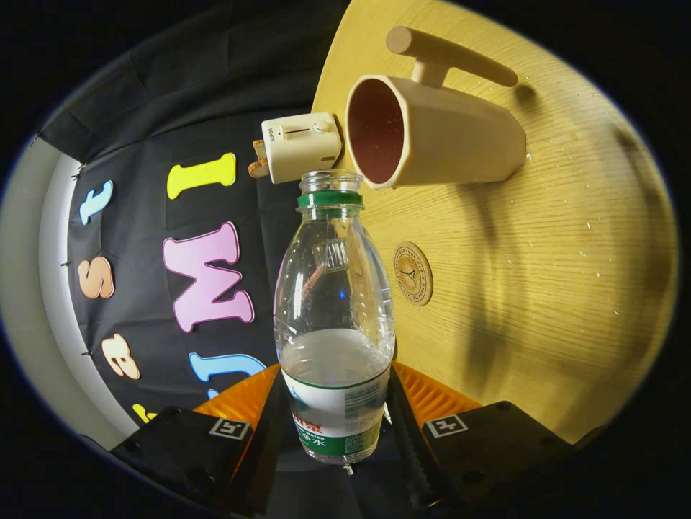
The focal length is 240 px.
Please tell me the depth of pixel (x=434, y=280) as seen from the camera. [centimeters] Roughly 26.9 cm
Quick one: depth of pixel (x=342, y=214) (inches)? Roughly 4.1 in
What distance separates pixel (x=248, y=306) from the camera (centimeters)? Roughly 67.4 cm
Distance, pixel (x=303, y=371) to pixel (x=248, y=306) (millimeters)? Roughly 651 mm
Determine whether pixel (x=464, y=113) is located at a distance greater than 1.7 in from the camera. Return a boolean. True
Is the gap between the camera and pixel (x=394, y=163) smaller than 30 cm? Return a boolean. True
